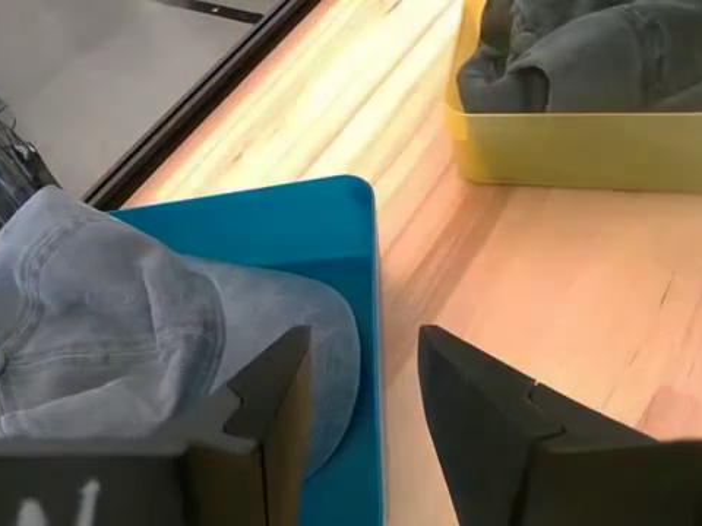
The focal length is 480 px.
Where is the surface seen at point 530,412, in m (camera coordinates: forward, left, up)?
(0.066, -0.024, -0.021)

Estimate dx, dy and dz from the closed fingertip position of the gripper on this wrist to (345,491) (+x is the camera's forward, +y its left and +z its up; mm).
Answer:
(129, 7, -96)

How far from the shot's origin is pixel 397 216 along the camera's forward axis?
325 millimetres

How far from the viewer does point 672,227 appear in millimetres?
282

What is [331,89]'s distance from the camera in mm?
409

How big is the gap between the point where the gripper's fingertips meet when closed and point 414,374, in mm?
166

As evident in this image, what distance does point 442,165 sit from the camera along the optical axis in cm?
34.0

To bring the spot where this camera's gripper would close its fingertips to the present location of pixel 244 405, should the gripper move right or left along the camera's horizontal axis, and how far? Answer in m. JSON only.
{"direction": "left", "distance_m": 0.019}

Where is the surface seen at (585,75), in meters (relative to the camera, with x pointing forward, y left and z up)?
(0.250, -0.120, 0.097)

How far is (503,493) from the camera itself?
0.220ft

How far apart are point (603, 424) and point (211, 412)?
0.05 meters

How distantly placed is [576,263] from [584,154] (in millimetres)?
62

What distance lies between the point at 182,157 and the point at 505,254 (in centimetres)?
27.9

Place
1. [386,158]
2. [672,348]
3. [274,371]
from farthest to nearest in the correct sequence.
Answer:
[386,158], [672,348], [274,371]

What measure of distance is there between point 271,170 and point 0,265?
7.76 inches

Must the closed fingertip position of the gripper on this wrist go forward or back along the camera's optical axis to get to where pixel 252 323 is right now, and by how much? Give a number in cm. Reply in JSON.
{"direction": "forward", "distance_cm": 13.8}

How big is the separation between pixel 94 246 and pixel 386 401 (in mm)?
174

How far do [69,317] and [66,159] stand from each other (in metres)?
2.17

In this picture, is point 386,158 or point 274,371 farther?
point 386,158

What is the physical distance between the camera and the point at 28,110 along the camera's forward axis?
2322 mm

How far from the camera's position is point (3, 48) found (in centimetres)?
274.9

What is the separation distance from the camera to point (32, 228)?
0.23 metres

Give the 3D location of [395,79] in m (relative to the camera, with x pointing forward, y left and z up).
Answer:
(0.399, -0.037, 0.153)

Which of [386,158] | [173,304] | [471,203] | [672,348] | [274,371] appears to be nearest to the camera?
[274,371]

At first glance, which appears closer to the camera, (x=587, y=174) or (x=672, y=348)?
(x=672, y=348)

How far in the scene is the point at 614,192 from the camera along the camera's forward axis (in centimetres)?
30.1

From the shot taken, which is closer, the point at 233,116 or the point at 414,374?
the point at 414,374
